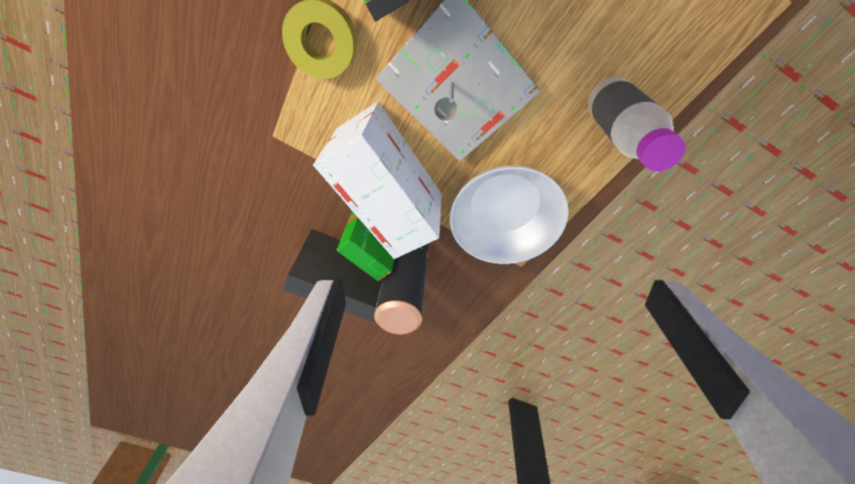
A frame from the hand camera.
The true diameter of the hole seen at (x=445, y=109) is 24 mm.
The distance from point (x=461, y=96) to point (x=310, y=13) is 157 mm.
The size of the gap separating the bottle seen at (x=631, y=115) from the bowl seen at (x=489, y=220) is 67 mm.
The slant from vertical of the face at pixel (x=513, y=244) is 42°.
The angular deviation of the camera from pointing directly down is 38°.
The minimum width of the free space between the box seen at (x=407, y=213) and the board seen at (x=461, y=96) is 19 mm.
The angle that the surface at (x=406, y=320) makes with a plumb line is 90°.
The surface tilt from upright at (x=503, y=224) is 90°.
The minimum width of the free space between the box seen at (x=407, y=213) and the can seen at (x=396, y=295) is 29 mm.
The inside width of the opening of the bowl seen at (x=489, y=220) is 130 mm.
